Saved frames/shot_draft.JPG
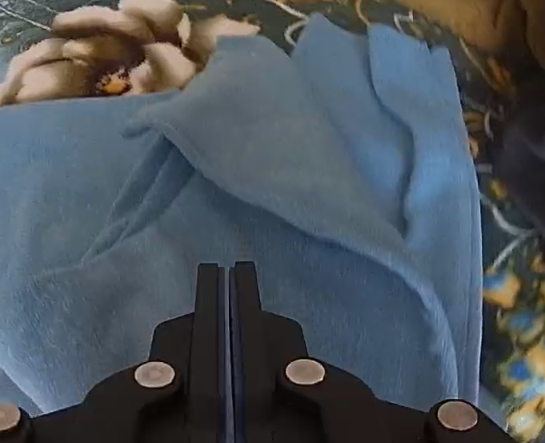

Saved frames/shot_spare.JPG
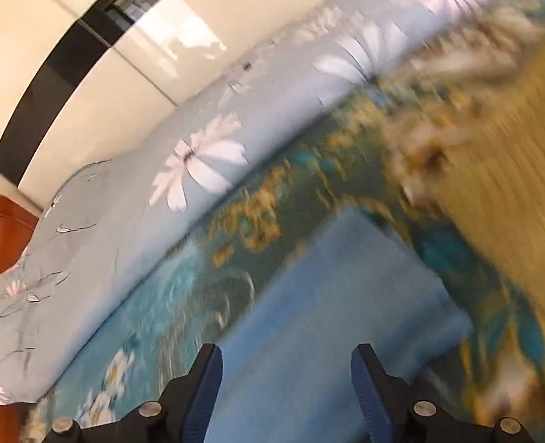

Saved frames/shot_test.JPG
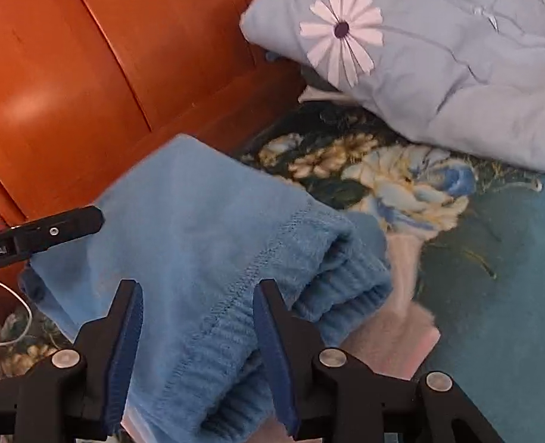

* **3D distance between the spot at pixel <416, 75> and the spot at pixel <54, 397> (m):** 0.554
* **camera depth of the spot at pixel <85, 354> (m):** 0.078
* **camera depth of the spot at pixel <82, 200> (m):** 0.538
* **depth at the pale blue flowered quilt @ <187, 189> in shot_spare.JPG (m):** 0.400
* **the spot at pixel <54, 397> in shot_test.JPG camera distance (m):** 0.060
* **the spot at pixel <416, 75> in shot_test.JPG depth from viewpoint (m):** 0.482
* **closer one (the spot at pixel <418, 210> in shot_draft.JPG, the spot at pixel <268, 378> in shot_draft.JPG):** spot at pixel <268, 378> in shot_draft.JPG
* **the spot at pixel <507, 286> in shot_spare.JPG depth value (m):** 0.120
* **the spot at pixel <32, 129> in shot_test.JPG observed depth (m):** 0.445
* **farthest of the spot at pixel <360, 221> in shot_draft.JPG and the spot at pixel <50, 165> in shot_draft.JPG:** spot at pixel <50, 165> in shot_draft.JPG
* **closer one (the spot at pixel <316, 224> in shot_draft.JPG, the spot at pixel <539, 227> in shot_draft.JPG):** spot at pixel <316, 224> in shot_draft.JPG
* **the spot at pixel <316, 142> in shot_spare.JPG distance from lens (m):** 0.336
